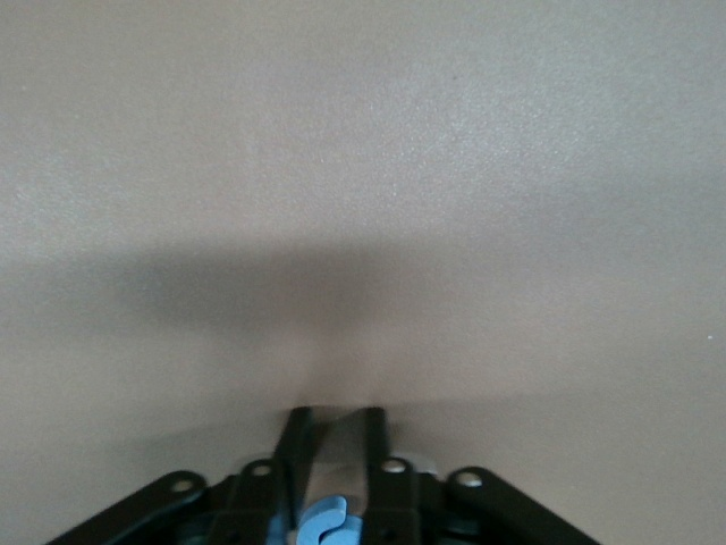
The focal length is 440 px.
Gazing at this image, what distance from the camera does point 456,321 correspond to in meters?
0.149

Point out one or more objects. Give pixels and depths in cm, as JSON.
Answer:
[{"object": "blue letter", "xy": [322, 520], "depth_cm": 15.2}]

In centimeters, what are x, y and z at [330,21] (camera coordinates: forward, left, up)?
(13.7, 1.1, 8.0)

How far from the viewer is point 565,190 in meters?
0.143

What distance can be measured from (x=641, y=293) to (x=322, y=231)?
0.360ft

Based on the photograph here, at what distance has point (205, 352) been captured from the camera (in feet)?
0.497

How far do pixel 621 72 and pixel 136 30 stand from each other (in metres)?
0.155

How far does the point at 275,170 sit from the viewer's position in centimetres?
14.3

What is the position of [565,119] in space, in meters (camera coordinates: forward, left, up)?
(0.140, -0.064, 0.050)

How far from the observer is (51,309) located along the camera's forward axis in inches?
5.91

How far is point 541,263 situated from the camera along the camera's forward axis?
146mm

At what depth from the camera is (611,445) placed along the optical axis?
0.508 ft

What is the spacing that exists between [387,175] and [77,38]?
108 millimetres

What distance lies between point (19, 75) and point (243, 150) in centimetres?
7.5

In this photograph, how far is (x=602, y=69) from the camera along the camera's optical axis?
13.8 cm
